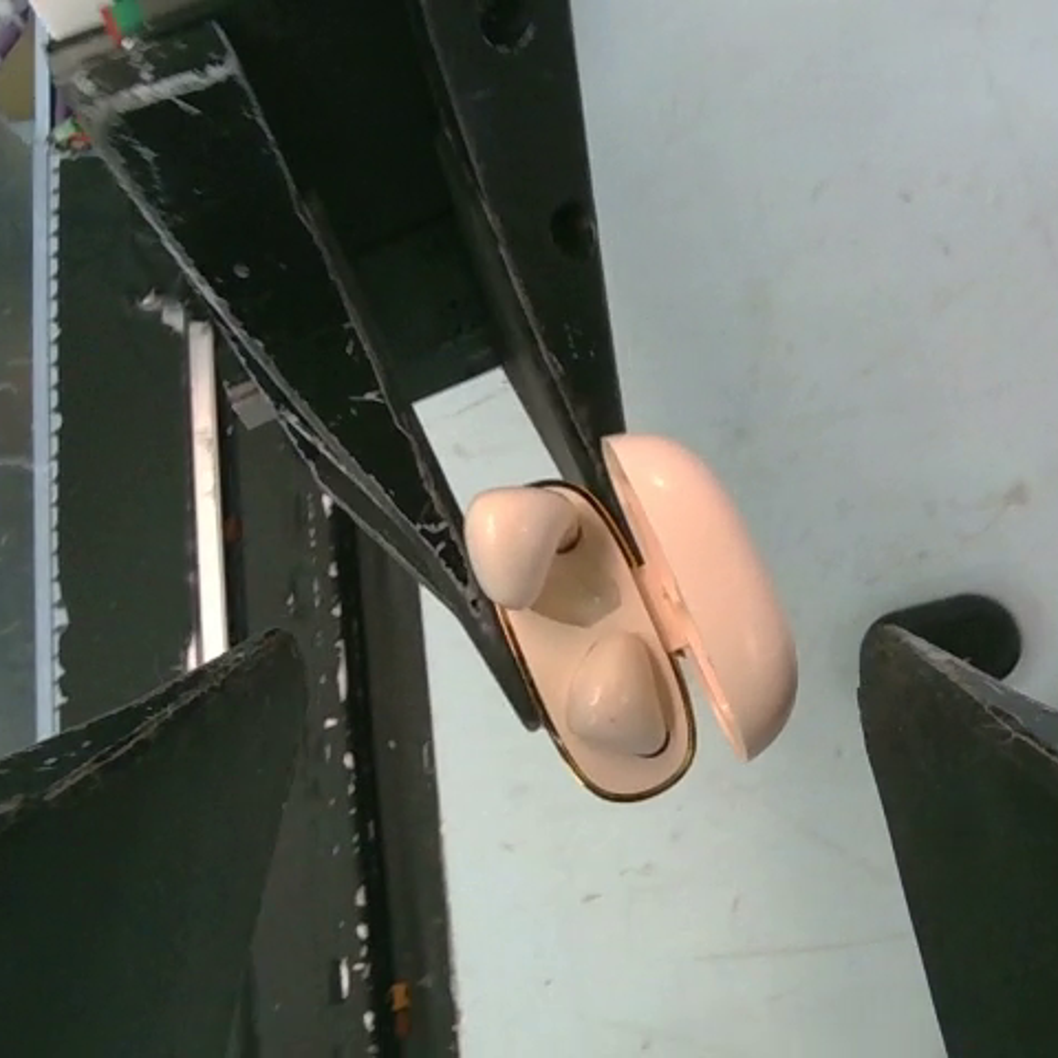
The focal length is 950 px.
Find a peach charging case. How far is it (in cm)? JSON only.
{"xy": [688, 600], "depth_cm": 13.3}
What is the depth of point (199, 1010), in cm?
10.8
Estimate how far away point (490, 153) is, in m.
0.140
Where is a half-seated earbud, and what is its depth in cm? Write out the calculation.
Pixel: (519, 519)
Edge pixels: (480, 587), (546, 490)
Size in pixels = sqrt((546 - 480)**2 + (587 - 490)**2) = 117 px
Physical size ~ 1.7 cm
Depth = focal length * physical size / size in pixels = 950 * 1.7 / 117 = 13.8 cm
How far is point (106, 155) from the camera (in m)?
0.121
